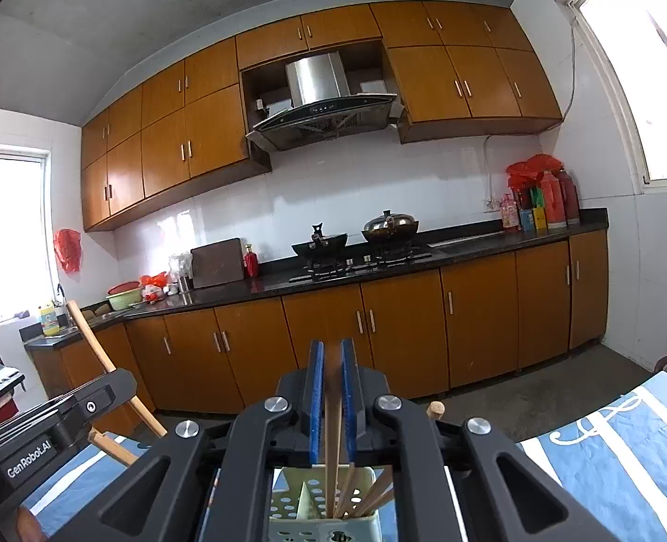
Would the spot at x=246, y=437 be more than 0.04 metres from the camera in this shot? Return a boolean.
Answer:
True
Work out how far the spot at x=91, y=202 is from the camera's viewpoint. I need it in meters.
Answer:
Roughly 1.64 metres.
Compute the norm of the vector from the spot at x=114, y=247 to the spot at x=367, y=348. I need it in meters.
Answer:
Roughly 2.35 metres.
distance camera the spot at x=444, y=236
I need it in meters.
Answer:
Roughly 1.76 metres.
